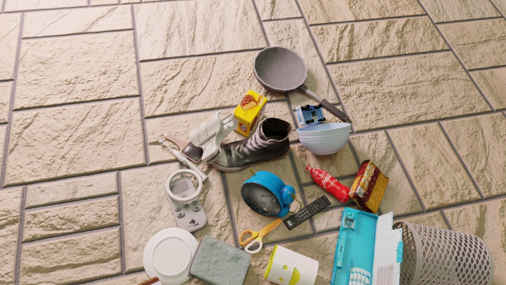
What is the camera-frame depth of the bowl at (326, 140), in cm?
102.2
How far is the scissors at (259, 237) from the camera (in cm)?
91.7
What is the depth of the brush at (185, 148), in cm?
102.9
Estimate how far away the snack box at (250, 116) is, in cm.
106.3
